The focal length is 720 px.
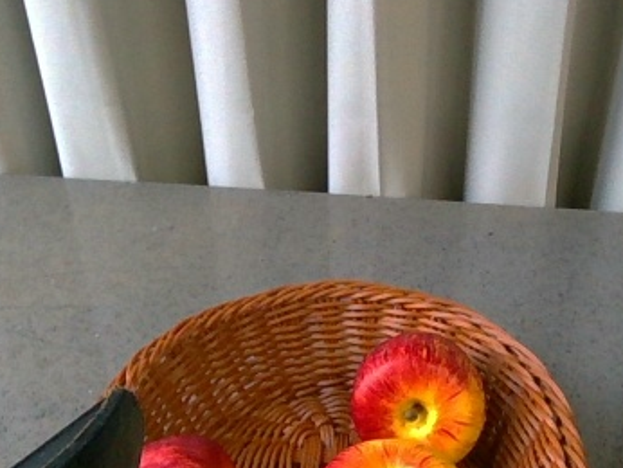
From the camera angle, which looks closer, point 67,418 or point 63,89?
point 67,418

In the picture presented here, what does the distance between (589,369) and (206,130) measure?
0.41 m

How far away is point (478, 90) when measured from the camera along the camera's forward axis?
25.65 inches

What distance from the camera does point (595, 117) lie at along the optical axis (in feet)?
2.17

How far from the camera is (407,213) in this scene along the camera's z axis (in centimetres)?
67.2

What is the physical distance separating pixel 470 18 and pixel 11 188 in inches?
18.71

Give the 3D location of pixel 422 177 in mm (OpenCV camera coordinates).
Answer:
(108, -55, 699)

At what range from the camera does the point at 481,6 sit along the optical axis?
61.3 centimetres

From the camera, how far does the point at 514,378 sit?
363mm

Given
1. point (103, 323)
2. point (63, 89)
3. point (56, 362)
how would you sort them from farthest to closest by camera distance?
point (63, 89), point (103, 323), point (56, 362)

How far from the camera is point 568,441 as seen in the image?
12.31 inches

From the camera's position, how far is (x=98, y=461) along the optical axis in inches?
3.35

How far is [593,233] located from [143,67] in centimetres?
44.1

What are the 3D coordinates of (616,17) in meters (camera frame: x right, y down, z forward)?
(0.266, -0.189, 0.614)

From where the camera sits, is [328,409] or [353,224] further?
[353,224]

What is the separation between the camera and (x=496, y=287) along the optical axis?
55.6cm

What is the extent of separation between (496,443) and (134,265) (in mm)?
349

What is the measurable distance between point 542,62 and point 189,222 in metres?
0.34

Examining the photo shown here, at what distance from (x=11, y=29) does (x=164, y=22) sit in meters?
0.15

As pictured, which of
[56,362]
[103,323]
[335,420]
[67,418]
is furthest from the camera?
[103,323]

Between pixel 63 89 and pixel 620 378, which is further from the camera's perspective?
pixel 63 89

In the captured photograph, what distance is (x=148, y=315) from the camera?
53.7 centimetres

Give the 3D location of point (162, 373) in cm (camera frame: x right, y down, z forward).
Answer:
(-7.9, 7.5, 38.9)
